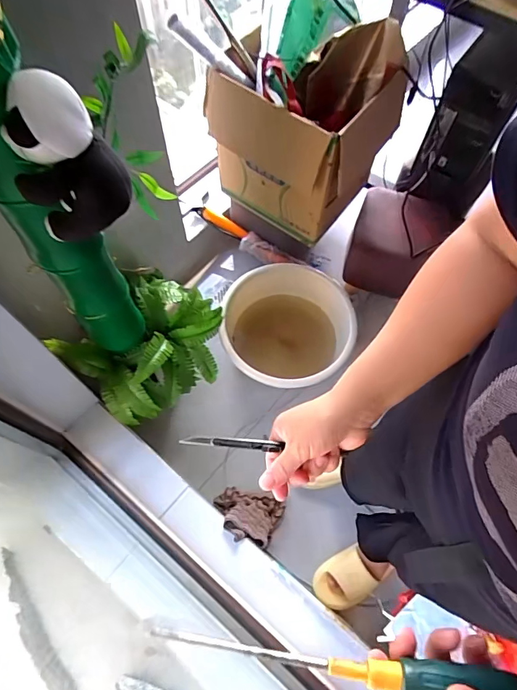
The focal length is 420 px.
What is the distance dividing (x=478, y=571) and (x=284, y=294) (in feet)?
3.31

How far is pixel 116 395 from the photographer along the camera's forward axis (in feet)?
3.23

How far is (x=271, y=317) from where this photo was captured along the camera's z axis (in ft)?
4.24

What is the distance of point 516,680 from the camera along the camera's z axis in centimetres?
25.0

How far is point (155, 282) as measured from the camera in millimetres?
1052

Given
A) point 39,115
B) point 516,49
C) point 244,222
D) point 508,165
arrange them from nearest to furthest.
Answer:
point 508,165 < point 39,115 < point 516,49 < point 244,222

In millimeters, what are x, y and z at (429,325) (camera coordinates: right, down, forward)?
(143, -15, 352)

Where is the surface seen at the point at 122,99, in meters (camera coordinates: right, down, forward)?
(-0.346, -0.623, 1.116)

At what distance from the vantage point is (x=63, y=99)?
0.47 meters

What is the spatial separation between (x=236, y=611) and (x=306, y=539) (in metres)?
0.27

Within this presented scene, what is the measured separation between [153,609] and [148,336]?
24.16 inches

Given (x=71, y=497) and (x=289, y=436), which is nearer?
(x=289, y=436)

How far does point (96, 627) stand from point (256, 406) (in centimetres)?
66.6

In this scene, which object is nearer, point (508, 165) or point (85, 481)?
point (508, 165)

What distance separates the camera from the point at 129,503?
36.71 inches

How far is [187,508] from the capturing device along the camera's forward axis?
93.6 centimetres

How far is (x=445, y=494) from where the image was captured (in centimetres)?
36.8

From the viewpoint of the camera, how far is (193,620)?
833mm

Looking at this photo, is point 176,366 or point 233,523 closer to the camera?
point 233,523

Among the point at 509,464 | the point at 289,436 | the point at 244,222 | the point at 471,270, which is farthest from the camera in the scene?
the point at 244,222

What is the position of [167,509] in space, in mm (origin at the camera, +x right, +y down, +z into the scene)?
(-205, 372, 932)

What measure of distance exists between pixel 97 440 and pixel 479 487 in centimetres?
91.4

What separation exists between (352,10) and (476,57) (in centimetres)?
31.4
